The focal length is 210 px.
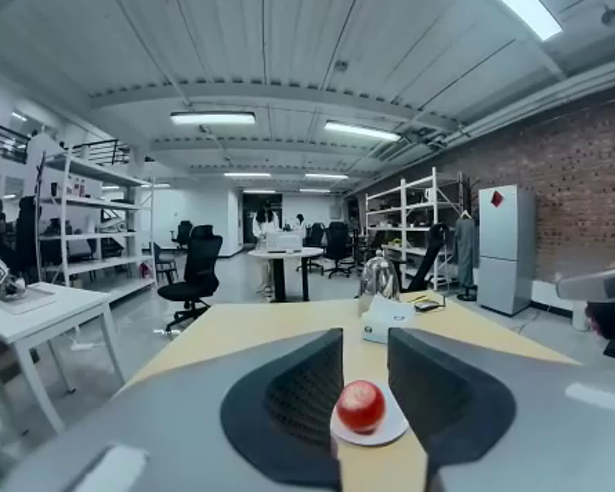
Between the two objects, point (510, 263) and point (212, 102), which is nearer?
point (510, 263)

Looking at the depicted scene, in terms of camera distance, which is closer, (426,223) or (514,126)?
(514,126)

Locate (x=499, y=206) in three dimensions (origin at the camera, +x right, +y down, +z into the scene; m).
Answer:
(2.066, -0.420, 1.637)

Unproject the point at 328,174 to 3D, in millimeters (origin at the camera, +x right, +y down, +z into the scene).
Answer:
(459, -1727, 4897)

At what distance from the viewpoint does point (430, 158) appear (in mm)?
3370

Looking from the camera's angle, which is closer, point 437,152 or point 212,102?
point 212,102

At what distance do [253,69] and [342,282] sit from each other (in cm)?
345.0

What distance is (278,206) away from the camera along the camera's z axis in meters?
5.356

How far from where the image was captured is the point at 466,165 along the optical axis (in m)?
2.559

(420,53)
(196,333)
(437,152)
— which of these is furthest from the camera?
(437,152)

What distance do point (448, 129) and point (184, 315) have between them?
14.592ft

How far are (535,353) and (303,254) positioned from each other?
7.497 feet

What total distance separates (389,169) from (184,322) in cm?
496.4

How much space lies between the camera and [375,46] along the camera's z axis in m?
1.451

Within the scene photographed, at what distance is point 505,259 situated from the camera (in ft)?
5.299

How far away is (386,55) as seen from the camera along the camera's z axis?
1.555 m

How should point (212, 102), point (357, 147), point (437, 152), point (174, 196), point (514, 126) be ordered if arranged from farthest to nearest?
point (174, 196), point (357, 147), point (437, 152), point (212, 102), point (514, 126)

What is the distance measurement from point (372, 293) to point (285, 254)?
184.8 cm

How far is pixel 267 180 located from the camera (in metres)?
5.179

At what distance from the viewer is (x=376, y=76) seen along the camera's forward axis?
1905mm

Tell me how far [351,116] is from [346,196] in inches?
96.33

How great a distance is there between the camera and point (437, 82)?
175.2cm

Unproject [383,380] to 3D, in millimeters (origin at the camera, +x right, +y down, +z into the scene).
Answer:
(143, 286, 377)
